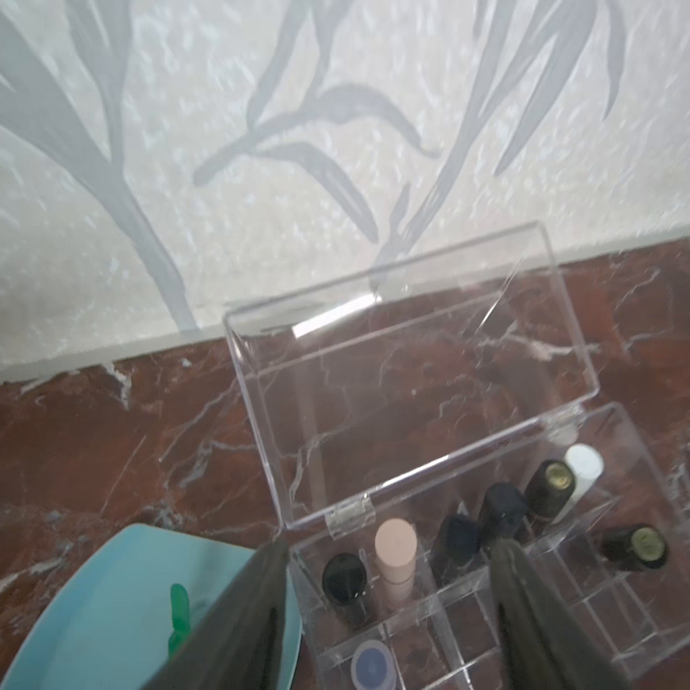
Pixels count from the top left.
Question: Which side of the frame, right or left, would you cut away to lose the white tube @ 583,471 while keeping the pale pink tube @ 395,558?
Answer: Right

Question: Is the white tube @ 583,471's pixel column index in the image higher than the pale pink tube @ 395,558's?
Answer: Yes

